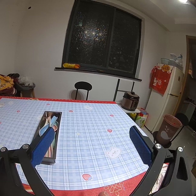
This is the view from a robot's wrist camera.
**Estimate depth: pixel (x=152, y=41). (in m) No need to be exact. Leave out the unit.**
1.43

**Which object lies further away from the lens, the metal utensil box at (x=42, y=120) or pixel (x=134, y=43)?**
pixel (x=134, y=43)

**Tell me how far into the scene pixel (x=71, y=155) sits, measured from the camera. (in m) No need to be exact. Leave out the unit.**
0.28

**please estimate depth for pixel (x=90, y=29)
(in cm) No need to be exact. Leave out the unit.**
123

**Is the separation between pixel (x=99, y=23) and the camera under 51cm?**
No

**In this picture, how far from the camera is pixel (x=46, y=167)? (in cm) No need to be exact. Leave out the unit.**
20

